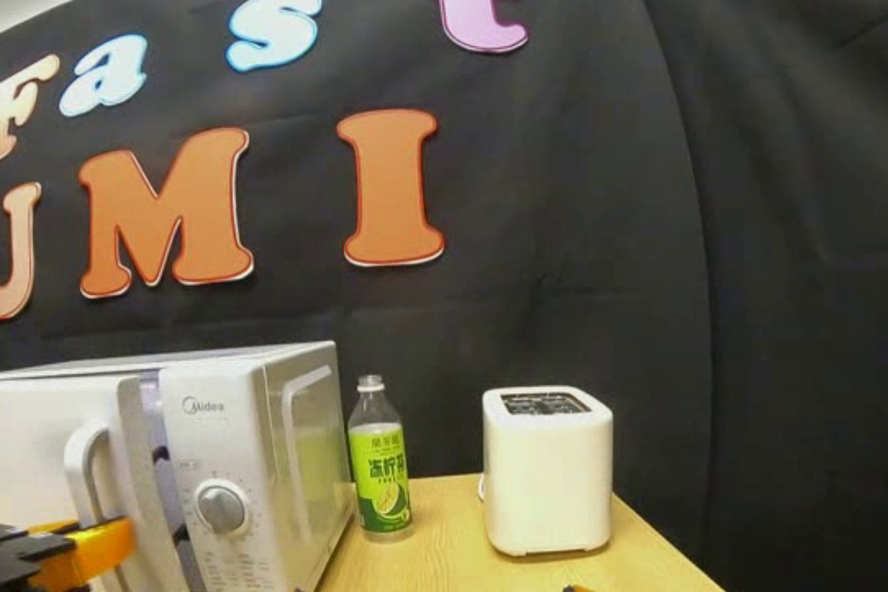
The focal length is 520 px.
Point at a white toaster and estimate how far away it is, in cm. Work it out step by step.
Position in the image: (546, 468)
Edges: (484, 471), (613, 471)
Size in the image = 613 − 484 = 129 px
Real size ≈ 12.4 cm
Depth = focal length × real size ÷ size in the image = 520 × 12.4 ÷ 129 = 50.0 cm
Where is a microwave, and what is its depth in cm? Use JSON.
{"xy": [259, 451], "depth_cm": 35.9}
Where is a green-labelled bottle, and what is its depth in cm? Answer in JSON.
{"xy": [377, 459], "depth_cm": 56.1}
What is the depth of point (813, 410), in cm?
60.3
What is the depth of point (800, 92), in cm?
53.1
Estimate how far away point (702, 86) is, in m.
0.70
